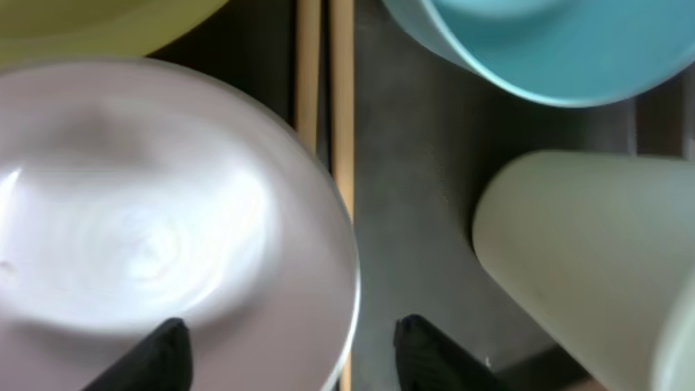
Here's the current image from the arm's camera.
The estimated depth of the light blue bowl at column 580, row 55 from the camera is 13 centimetres.
Aligning the claw with the light blue bowl at column 580, row 55 in the gripper frame takes 9 centimetres right and 5 centimetres up.
